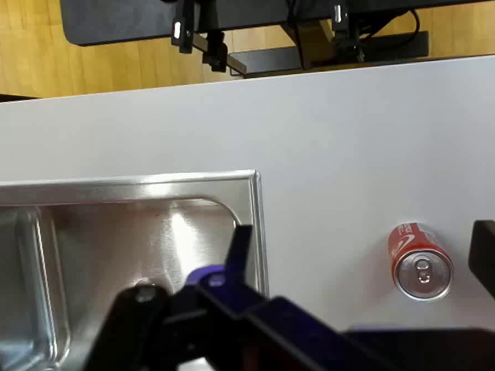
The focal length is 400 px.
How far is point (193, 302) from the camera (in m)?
0.114
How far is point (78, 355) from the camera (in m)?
0.609
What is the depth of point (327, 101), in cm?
47.7
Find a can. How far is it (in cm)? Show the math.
Location: (421, 263)
Endpoints: (391, 265), (449, 257)
Apparent size = sqrt((449 - 391)^2 + (265 - 257)^2) = 59 px
Actual size ≈ 5.5 cm
Depth = focal length * actual size / apparent size = 400 * 5.5 / 59 = 37.3 cm
